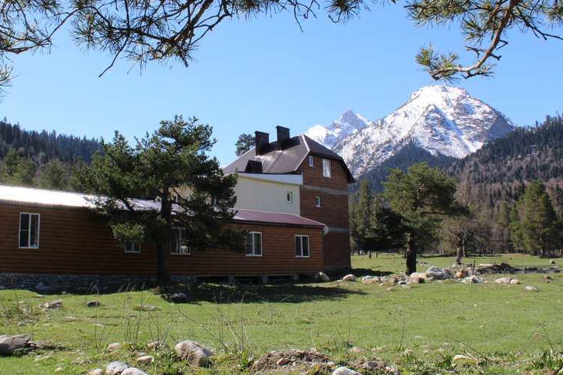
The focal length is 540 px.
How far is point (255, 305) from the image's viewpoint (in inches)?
685

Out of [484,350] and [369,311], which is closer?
[484,350]

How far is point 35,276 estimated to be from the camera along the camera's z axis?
66.9 ft

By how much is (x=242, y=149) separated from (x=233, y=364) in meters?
50.2

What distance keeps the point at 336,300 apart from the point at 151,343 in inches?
460

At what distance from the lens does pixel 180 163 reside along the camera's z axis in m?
21.2

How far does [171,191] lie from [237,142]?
3355cm

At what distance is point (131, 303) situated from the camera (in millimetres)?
14575

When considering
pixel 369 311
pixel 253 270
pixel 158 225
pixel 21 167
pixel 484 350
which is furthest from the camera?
pixel 21 167

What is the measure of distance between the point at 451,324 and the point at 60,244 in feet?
50.8

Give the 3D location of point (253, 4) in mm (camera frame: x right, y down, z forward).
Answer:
(-284, -1876, 5422)

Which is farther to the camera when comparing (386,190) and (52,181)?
(52,181)

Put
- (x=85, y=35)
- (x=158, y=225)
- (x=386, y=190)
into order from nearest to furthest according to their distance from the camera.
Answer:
(x=85, y=35)
(x=158, y=225)
(x=386, y=190)

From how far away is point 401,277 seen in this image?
27586 millimetres

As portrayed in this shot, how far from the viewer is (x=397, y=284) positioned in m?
24.7

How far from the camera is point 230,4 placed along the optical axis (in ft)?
17.5

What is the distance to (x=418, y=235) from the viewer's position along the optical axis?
1456 inches

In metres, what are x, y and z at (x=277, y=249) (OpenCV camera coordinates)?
(-0.24, 3.49, 30.22)

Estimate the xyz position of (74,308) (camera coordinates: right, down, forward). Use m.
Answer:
(-5.89, 3.44, 15.27)

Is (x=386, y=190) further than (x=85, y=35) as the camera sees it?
Yes

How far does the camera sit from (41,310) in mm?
14002

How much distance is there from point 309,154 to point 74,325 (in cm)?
2954

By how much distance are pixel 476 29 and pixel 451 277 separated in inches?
918
